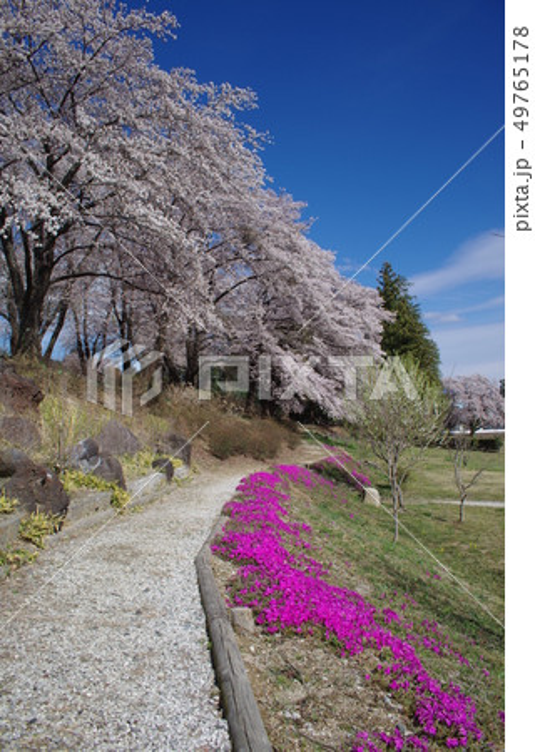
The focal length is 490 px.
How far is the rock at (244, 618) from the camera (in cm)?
412.1
